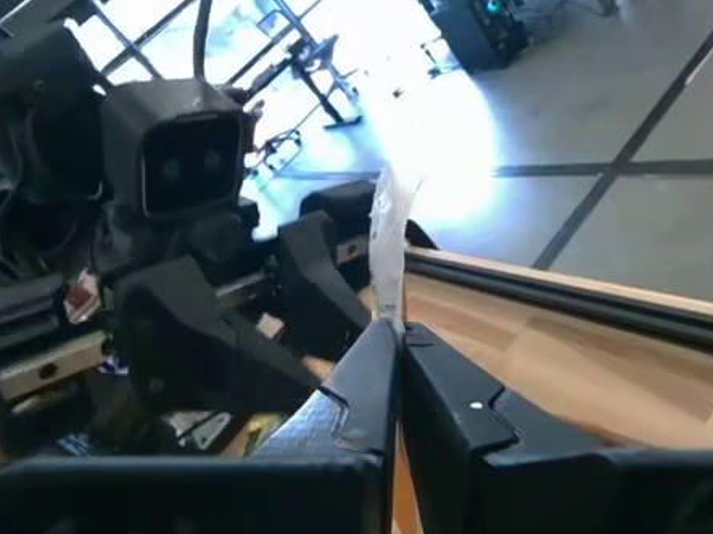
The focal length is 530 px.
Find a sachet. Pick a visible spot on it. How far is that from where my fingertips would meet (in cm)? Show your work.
Where the fingertips would meet: at (406, 349), depth ≈ 10.9 cm
Sachet: at (388, 256), depth ≈ 10.1 cm
Forward = object depth - fingertip depth = 10.1 - 10.9 = -0.8 cm
Right of the fingertips ≈ -0.4 cm
Down from the fingertips ≈ -1.9 cm
Total distance = sqrt(forward^2 + right^2 + down^2) = sqrt((-0.8)^2 + (-0.4)^2 + (-1.9)^2) = 2.1 cm
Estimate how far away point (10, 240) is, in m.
0.259
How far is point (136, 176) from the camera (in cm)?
20.1
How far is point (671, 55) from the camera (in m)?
2.209
